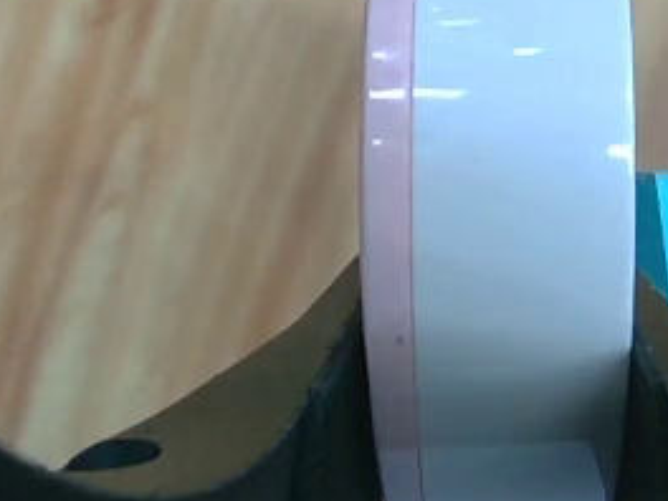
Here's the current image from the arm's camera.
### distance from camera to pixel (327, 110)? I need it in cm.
Estimated at 27.1 cm.

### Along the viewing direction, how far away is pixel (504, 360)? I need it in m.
About 0.104 m from the camera.

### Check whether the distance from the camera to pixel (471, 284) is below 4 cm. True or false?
False

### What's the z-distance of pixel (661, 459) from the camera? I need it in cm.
Depth: 8.8 cm.

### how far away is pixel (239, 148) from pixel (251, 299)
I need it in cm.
My estimate is 4.3 cm.

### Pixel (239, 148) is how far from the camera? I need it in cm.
Estimated at 26.5 cm.

